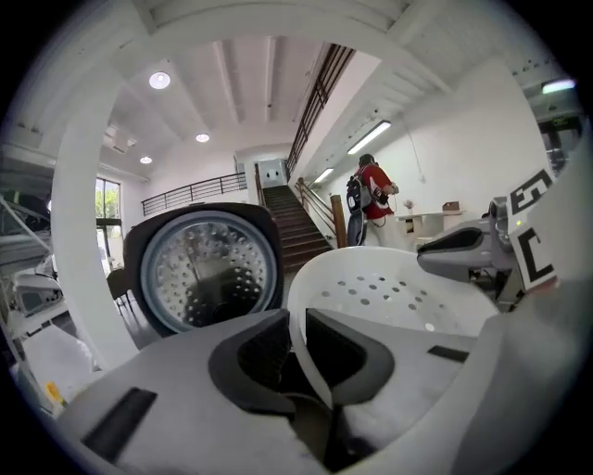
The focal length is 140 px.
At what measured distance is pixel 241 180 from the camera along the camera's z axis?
5.56m

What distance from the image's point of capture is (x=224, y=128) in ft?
15.98

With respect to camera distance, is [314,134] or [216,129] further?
[216,129]

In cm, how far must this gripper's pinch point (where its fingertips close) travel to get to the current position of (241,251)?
16.9

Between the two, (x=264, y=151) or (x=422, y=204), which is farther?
(x=264, y=151)

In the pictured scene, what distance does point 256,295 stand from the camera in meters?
0.26

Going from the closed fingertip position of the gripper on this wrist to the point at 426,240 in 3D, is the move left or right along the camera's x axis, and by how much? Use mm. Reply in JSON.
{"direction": "right", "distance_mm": 1776}

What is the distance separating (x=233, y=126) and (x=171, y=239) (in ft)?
24.33

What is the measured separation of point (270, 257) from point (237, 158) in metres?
6.84

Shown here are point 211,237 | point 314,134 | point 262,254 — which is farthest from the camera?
point 314,134

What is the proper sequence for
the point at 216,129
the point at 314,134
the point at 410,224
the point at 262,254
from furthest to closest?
the point at 216,129, the point at 314,134, the point at 410,224, the point at 262,254

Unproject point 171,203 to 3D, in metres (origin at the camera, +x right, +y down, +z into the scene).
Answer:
(-5.586, -1.535, 4.928)

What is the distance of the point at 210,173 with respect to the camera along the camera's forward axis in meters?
5.25

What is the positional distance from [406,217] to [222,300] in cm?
243.3

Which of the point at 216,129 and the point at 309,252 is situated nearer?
the point at 309,252

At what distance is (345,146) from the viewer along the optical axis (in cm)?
299.7

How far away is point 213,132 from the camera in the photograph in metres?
4.76

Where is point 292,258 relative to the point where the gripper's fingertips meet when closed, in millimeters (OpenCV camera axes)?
(-93, 351, 2608)

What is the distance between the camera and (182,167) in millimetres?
4759

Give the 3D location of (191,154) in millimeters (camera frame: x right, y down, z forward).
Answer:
(-4644, -3684, 4744)

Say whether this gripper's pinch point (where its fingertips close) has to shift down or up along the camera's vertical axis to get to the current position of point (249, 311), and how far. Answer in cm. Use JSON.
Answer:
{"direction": "down", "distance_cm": 9.4}

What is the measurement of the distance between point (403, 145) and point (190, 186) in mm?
7309

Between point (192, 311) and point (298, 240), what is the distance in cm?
295.4

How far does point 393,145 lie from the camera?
7.081 ft

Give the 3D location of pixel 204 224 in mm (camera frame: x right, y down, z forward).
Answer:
(-143, -20, 193)

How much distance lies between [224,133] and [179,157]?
230.6cm

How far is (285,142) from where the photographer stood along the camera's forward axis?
19.088 ft
